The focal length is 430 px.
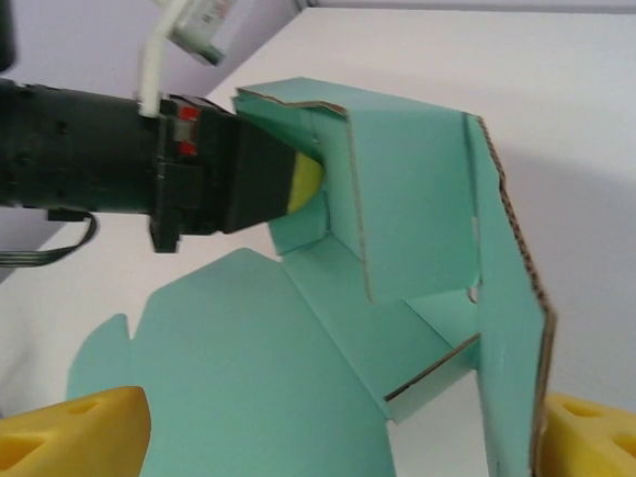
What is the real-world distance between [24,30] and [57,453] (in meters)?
0.671

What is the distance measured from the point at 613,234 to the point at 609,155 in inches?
3.12

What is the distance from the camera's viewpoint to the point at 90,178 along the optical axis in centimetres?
19.3

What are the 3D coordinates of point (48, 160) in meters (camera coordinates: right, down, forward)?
(-0.115, -0.033, 0.185)

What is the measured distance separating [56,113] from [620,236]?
13.60 inches

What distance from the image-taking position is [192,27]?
0.194 metres

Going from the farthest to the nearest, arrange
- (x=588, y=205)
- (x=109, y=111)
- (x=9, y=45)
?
(x=588, y=205) → (x=109, y=111) → (x=9, y=45)

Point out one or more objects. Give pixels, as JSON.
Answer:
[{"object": "upright side wall", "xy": [510, 342]}, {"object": "flat panel", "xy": [241, 387]}]

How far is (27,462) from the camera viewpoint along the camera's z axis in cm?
6.3

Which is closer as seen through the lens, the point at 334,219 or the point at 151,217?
the point at 151,217

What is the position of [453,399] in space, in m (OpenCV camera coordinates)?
(0.088, 0.104, 0.273)

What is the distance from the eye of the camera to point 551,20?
1.544 ft

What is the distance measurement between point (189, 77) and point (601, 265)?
0.654 metres

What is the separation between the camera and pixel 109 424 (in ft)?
0.257

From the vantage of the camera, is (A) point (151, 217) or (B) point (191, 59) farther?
(B) point (191, 59)

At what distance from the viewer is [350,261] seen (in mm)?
264

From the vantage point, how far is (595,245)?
0.296 meters

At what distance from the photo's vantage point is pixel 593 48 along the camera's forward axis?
1.367 ft
